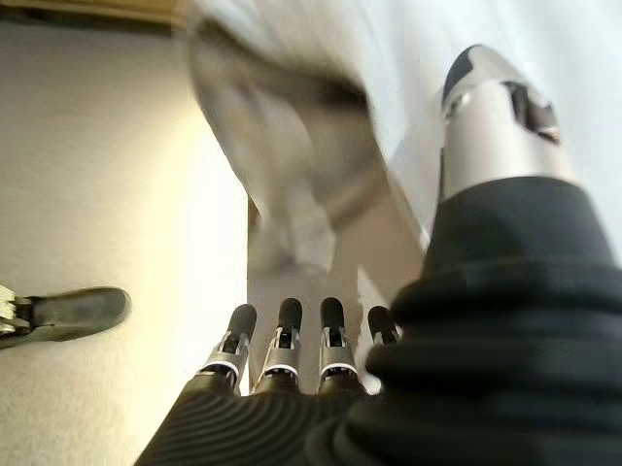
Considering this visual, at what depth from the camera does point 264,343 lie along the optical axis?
25.3 centimetres

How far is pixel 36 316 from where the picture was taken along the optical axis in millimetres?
370
